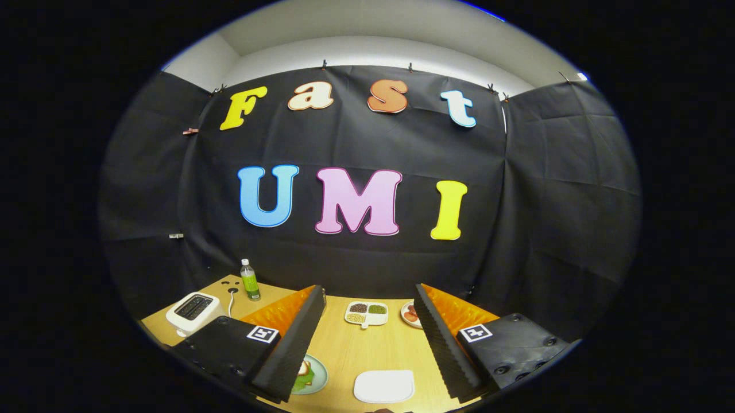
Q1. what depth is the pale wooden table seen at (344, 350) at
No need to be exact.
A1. 430 millimeters

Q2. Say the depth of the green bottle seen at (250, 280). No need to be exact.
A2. 623 millimeters

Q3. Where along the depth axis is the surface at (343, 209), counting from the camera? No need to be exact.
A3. 825 millimeters

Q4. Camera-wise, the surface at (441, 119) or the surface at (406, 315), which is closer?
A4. The surface at (406, 315)

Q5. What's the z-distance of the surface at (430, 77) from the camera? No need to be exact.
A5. 791 millimeters

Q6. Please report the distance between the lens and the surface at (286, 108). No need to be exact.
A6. 785 millimeters

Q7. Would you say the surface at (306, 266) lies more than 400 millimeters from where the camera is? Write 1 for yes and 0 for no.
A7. 1

